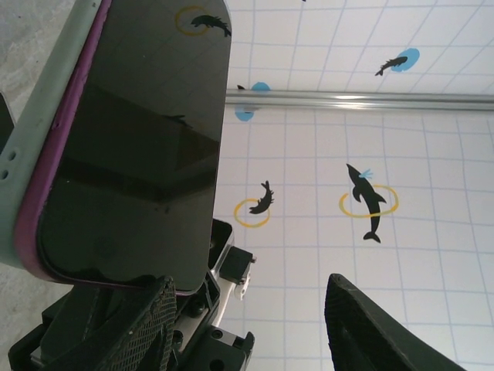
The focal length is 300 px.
Input: How far is the phone case seen at (19, 154) from the end of the gripper fingers? No need to be exact. Write numbers in words.
Output: seventy-two millimetres
